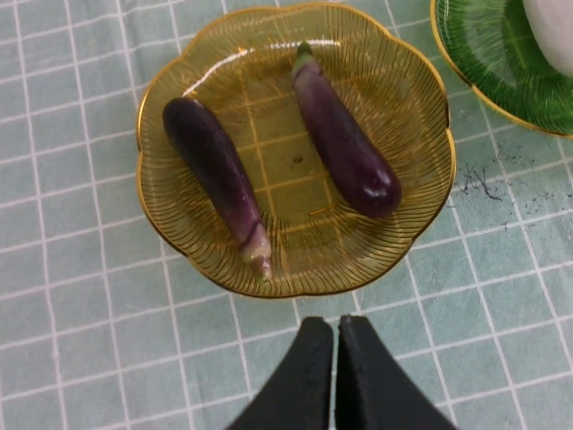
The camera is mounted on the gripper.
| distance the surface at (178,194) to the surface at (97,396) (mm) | 167 |
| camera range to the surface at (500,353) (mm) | 395 |
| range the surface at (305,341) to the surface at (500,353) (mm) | 342 |
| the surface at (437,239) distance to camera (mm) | 422 |
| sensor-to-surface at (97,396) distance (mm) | 423 |
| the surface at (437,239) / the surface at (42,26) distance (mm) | 406 |
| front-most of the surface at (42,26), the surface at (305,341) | surface at (305,341) |
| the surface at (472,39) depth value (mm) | 459 |
